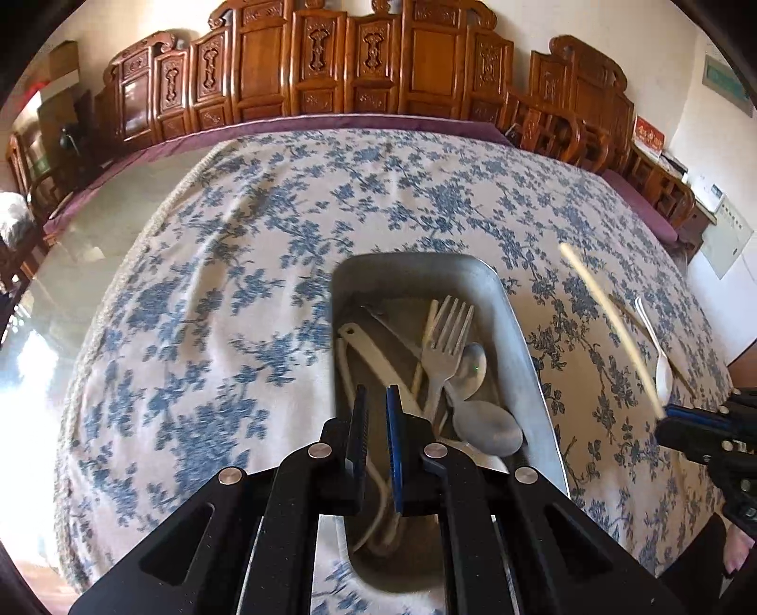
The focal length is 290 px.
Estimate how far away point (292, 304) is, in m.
0.244
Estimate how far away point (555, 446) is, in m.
0.131
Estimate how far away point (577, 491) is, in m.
0.158
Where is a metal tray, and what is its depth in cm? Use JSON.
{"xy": [398, 280], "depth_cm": 22.9}
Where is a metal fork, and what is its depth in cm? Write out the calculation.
Pixel: (440, 355)
Edges: (421, 352), (457, 367)
Size in the image = √((457 - 421)² + (367 - 352)²) = 39 px
Physical size ≈ 2.8 cm
Depth = focal length · physical size / size in the image = 290 · 2.8 / 39 = 20.8 cm
